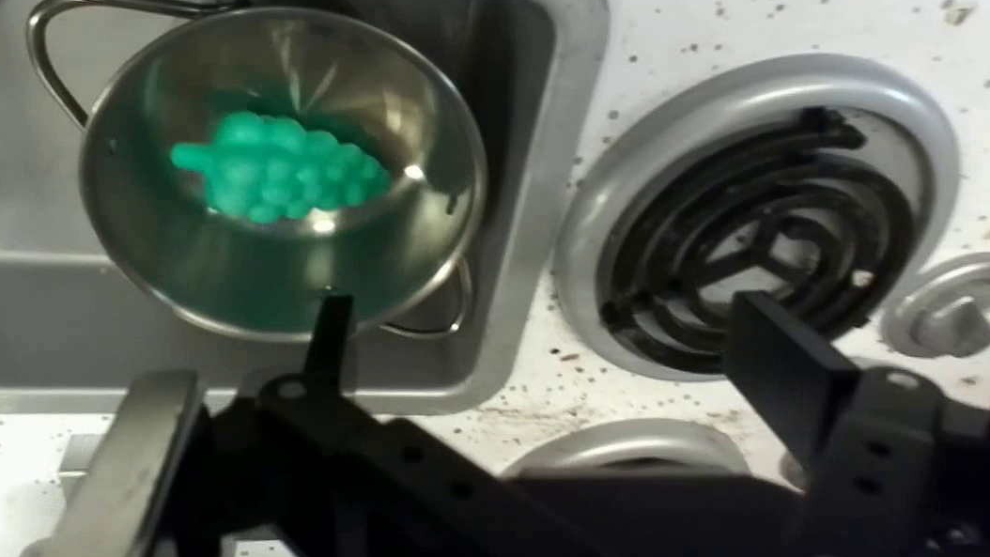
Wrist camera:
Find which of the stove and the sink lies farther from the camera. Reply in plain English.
Comparing how far the stove and the sink are from the camera, the farther is the sink.
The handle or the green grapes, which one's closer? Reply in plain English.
Out of the green grapes and the handle, closest to the camera is the green grapes.
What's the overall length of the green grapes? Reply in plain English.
The longest side of the green grapes is approximately 71 millimetres.
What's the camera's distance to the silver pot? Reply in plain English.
The silver pot has a depth from the camera of 244 millimetres.
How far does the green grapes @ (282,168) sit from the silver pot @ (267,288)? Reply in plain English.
The distance from the silver pot to the green grapes is 48 millimetres.
